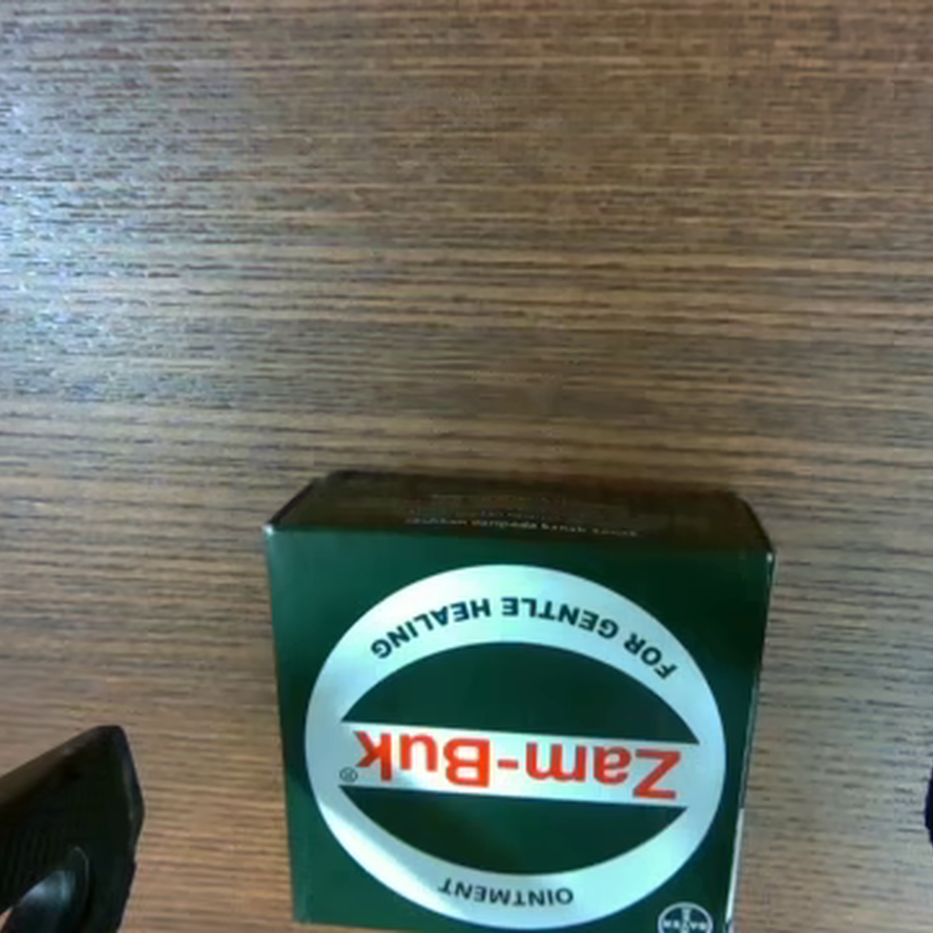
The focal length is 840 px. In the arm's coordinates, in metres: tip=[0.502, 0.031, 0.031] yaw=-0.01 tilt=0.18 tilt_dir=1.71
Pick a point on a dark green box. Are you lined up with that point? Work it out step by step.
Dark green box: at (519, 620)
Going straight down, the gripper lands at: (557, 705)
Offset right in the image ≈ -0.005 m
Offset up in the image ≈ 0.012 m
Image right, in the arm's axes = (cos(yaw), sin(yaw)) = (cos(-0.01), sin(-0.01)) = (1.000, -0.010)
Image up, in the arm's axes = (-sin(yaw), cos(yaw)) = (0.010, 1.000)
Move = offset right · image right + offset up · image up = -0.005 · (1.000, -0.010) + 0.012 · (0.010, 1.000) = (-0.005, 0.012) m
Goal = tip + move = (0.502, 0.031) + (-0.005, 0.012) = (0.497, 0.043) m
Length of the move = √((-0.005)² + 0.012²) = 0.013 m
Lined up (within 0.02 m)? 0.013 < 0.02, so yes
